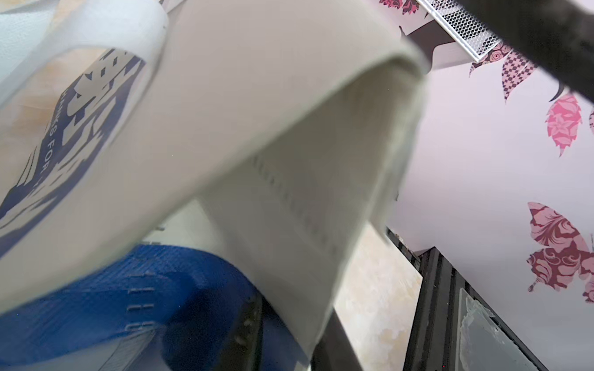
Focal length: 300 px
How much distance separates the camera from point (x=525, y=163)?
about 45.7 centimetres
How much distance separates the camera from point (x=447, y=44)?
about 44.5 centimetres
How much distance separates the camera from point (x=457, y=99)?
about 46.7 centimetres
How much distance separates the camera from point (x=562, y=258)?
about 48.0 centimetres
